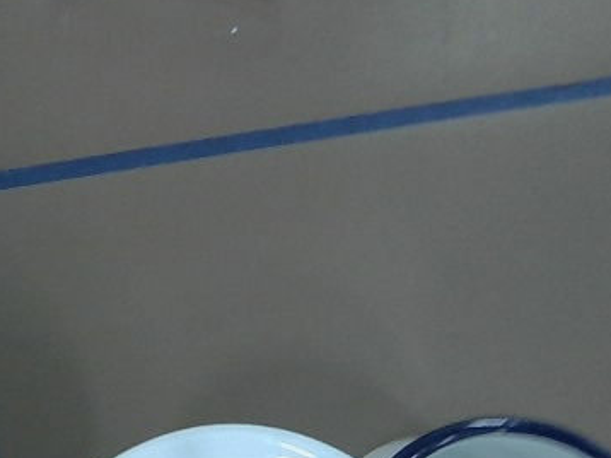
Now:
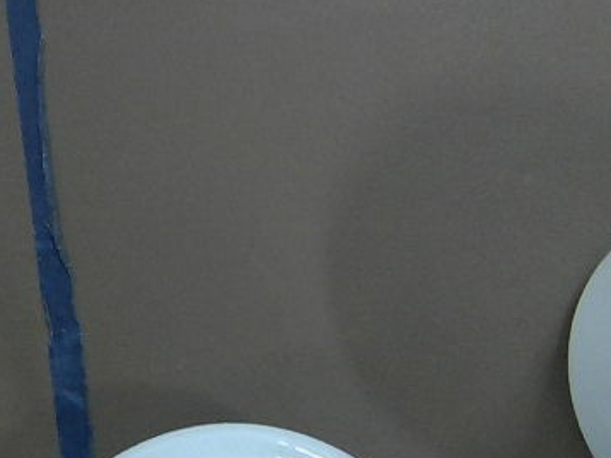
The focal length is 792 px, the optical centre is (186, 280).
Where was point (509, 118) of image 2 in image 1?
[287, 377]
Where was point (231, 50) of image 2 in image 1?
[105, 337]
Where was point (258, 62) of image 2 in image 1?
[122, 345]
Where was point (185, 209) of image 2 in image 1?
[74, 446]
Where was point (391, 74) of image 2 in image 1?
[209, 349]
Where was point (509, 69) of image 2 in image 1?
[288, 343]
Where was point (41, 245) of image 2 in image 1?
out of view
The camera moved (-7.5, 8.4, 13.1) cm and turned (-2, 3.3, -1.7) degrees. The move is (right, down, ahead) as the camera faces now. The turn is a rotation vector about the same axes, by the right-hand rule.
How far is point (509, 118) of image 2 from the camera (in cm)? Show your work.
Match in image 1: (287, 377)
Lens distortion: small
Corrected for the turn = (287, 377) rotated by (2, -3.3, 1.7) degrees = (238, 351)
Disparity in x = 238 - 509 = -271 px
Pixels from centre = 238 - 186 = 52 px
Depth = (focal length * move right - pixels from centre * move ahead) / disparity = (792 * (-7.5) - 52 * 13.1) / (-271) = (-5940 - 681.2) / (-271) = -6621.2 / (-271) = 24.4 cm
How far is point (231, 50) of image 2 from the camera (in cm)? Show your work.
Match in image 1: (105, 337)
Lens distortion: small
Corrected for the turn = (105, 337) rotated by (2, -3.3, 1.7) degrees = (58, 306)
Disparity in y = 306 - 50 = 256 px
Pixels from centre = 306 - 280 = 26 px
Depth = (focal length * move down - pixels from centre * move ahead) / disparity = (792 * 8.4 - 26 * 13.1) / 256 = (6652.8 - 340.6) / 256 = 6312.2 / 256 = 24.7 cm
